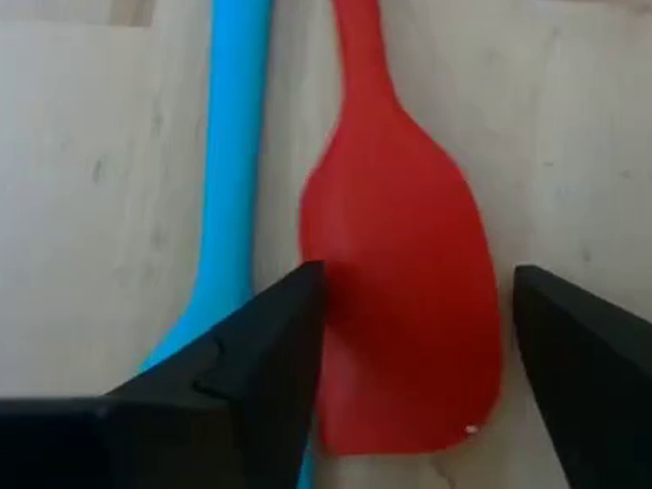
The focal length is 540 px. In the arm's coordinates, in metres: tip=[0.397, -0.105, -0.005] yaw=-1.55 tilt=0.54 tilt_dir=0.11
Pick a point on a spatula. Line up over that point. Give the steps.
Spatula: at (391, 263)
Where the gripper would land: (420, 287)
Error right in the image ≈ -0.006 m
Error up in the image ≈ 0.004 m
Image right, in the arm's axes = (cos(yaw), sin(yaw)) = (cos(-1.55), sin(-1.55)) = (0.021, -1.000)
Image up, in the arm's axes = (-sin(yaw), cos(yaw)) = (1.000, 0.021)
Move = error right × image right + error up × image up = -0.006 × (0.021, -1.000) + 0.004 × (1.000, 0.021) = (0.004, 0.006) m
New position = tip + move = (0.397, -0.105) + (0.004, 0.006) = (0.401, -0.099) m
Length of the move = √(0.004² + 0.006²) = 0.007 m
Lined up to begin with (within 0.02 m)? 0.007 < 0.02, so yes
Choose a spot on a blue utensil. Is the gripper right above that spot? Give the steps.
Blue utensil: at (232, 138)
Where the gripper would land: (420, 287)
Error right in the image ≈ -0.033 m
Error up in the image ≈ 0.026 m
Image right, in the arm's axes = (cos(yaw), sin(yaw)) = (cos(-1.55), sin(-1.55)) = (0.021, -1.000)
Image up, in the arm's axes = (-sin(yaw), cos(yaw)) = (1.000, 0.021)
Move = error right × image right + error up × image up = -0.033 × (0.021, -1.000) + 0.026 × (1.000, 0.021) = (0.025, 0.034) m
New position = tip + move = (0.397, -0.105) + (0.025, 0.034) = (0.422, -0.071) m
Length of the move = √(0.025² + 0.034²) = 0.042 m
Lined up (within 0.02 m)? 0.042 ≥ 0.02, so no
